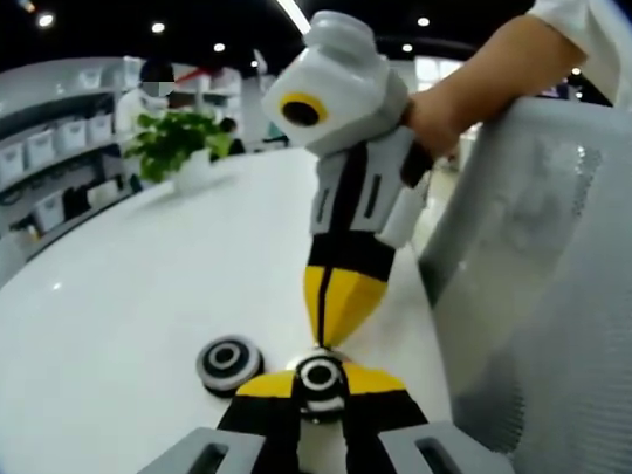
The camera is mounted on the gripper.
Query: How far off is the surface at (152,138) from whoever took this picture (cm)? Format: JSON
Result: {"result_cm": 57.8}
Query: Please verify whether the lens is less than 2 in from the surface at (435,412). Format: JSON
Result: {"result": false}
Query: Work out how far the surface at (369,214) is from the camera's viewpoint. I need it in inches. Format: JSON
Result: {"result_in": 5.1}
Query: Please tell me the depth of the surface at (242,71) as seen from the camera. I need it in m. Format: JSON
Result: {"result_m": 4.043}
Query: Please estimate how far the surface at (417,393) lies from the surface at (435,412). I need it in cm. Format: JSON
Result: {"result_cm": 1.7}
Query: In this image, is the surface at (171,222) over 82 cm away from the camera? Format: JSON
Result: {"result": false}
